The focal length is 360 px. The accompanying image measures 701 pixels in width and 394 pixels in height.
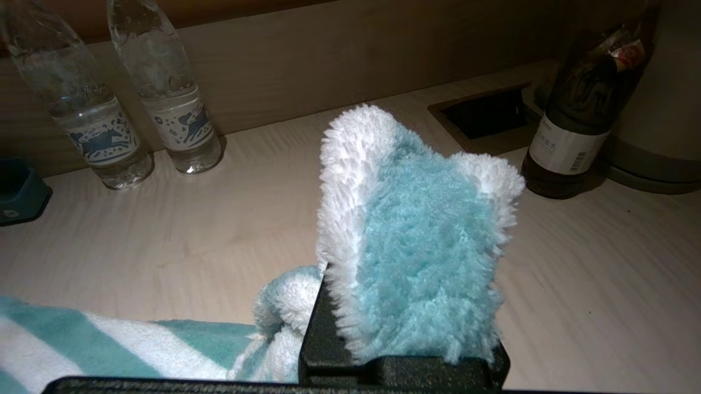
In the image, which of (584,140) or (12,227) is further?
(12,227)

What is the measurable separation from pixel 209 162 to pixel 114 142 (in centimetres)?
10.4

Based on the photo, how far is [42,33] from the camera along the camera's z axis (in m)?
0.324

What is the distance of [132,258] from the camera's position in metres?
0.369

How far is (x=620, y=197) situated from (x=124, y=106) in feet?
1.917

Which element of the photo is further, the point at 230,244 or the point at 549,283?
the point at 230,244

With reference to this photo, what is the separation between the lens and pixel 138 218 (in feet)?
1.338

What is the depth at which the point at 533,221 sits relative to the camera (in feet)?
1.225

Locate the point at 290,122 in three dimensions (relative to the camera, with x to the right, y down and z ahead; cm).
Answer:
(-8.7, -11.4, 51.6)

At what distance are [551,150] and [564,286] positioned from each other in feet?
0.439

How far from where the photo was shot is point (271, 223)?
391 millimetres

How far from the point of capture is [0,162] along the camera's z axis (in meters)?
0.405

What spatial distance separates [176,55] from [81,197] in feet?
0.733

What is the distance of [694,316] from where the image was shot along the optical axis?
299 millimetres

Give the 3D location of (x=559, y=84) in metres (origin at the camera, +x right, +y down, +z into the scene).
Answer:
(0.192, -0.107, 0.322)

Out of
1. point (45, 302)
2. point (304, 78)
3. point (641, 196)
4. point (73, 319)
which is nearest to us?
point (73, 319)

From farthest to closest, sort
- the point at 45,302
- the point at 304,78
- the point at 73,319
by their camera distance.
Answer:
1. the point at 304,78
2. the point at 45,302
3. the point at 73,319

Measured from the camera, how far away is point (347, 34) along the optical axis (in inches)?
18.12

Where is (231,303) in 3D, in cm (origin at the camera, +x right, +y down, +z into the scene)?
(-11.0, 9.6, 32.8)

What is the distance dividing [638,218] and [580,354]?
180 millimetres

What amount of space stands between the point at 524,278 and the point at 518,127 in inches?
9.17

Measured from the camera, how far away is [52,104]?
356 mm

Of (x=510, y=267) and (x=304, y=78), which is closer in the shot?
(x=510, y=267)
